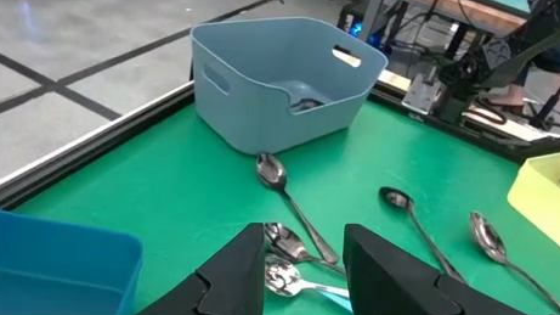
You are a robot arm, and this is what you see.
Operator: How much further from the lens than the spot at pixel (67, 202) is the spot at pixel (518, 84)?
A: 4.54 meters
B: 2.94 meters
C: 1.90 meters
Robot: C
Operator: Could you check which is nearer to the camera, the spot at pixel (245, 162) or the spot at pixel (288, 13)?
A: the spot at pixel (288, 13)
B: the spot at pixel (245, 162)
Robot: B
Operator: Distance of the spot at pixel (481, 80) from the lens?
A: 0.33 meters
B: 0.66 meters
Robot: B
Operator: Are the camera and the spot at pixel (225, 135) separated by more than 0.9 meters?
A: No
B: Yes
Robot: A
Operator: Looking at this photo, what's the depth of the spot at pixel (516, 86)?
A: 2.31 meters
B: 0.91 meters
C: 1.45 meters
Robot: A
Operator: what is distance between the spot at pixel (225, 135) and the spot at pixel (288, 13)
A: 3.29 meters
B: 1.82 meters
C: 1.01 meters
Robot: A
Operator: What's the spatial distance between the spot at pixel (67, 202) and the spot at pixel (516, 86)?
A: 1.43 meters
B: 2.52 meters
Robot: B
